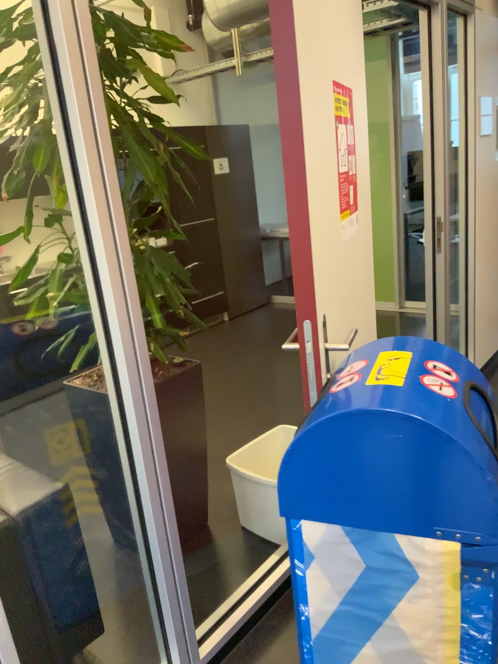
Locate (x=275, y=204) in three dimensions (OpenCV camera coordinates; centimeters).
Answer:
(10, -44, 204)

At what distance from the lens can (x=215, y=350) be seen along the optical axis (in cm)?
204

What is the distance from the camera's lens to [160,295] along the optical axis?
190 cm

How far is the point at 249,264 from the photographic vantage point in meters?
2.04

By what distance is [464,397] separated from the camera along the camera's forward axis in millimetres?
1021

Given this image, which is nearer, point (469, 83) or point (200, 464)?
point (200, 464)

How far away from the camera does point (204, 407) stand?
6.81 feet

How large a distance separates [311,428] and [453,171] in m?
2.63

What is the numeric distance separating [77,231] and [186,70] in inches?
29.2

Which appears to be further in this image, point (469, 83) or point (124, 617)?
point (469, 83)

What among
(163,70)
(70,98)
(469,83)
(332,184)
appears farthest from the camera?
(469,83)

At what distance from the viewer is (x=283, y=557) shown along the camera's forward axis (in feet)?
6.74

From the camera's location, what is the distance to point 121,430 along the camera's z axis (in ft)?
4.72

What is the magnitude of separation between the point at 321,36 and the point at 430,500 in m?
1.24

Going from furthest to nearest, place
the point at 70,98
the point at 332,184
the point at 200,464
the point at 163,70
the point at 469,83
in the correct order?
the point at 469,83, the point at 200,464, the point at 163,70, the point at 332,184, the point at 70,98

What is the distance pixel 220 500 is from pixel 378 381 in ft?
4.37

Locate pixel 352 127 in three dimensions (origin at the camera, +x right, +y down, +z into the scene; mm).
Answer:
(294, -554, 1556)

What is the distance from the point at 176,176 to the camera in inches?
72.8

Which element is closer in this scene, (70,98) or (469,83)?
(70,98)

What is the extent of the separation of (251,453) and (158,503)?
972mm

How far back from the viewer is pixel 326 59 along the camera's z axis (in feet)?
4.93

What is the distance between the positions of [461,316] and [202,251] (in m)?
2.04

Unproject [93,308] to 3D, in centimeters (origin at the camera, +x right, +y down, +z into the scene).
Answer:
(-37, -4, 134)
